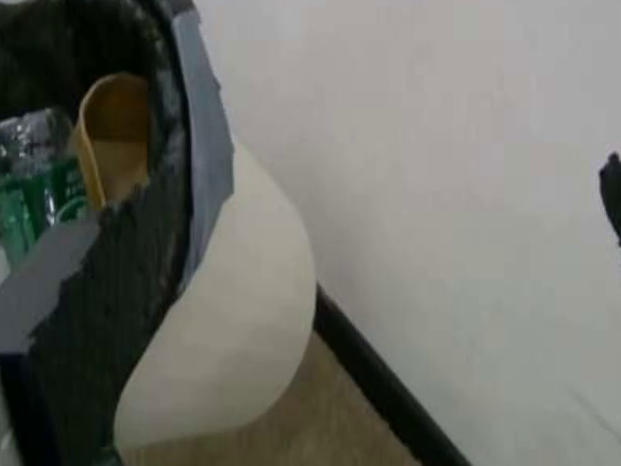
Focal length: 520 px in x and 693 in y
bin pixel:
234,302
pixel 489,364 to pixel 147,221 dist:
50cm
